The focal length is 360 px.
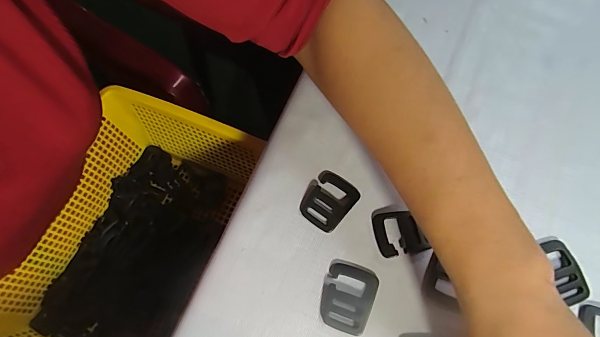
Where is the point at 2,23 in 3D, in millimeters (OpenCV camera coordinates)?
(-140, -68, 163)

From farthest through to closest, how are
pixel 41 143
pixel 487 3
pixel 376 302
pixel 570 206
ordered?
pixel 487 3 > pixel 570 206 > pixel 376 302 > pixel 41 143

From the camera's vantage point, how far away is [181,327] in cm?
24.5

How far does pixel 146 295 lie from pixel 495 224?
366mm

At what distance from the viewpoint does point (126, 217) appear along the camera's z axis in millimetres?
433

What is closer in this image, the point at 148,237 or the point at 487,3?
the point at 487,3

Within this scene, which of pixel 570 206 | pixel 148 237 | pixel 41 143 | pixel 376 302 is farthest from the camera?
pixel 148 237

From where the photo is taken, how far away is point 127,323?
396 millimetres

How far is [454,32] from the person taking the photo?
13.50 inches

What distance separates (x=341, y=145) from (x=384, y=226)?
0.07 meters

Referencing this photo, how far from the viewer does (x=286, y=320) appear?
0.809ft

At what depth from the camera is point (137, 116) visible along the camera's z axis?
0.43 m

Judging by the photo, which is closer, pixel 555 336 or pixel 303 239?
pixel 555 336

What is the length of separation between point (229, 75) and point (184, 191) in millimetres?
439

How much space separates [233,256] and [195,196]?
0.682ft

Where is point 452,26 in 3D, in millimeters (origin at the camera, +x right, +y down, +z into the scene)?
(145, -135, 344)

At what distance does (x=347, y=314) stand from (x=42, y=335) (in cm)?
36.2

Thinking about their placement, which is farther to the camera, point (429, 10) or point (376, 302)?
point (429, 10)

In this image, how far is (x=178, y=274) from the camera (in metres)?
0.41

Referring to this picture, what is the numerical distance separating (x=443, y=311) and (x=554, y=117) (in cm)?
18.9

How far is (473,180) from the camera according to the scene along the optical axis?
0.649 feet

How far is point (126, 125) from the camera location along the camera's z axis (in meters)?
0.45

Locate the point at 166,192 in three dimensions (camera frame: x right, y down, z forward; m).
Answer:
(-0.174, 0.031, 0.457)
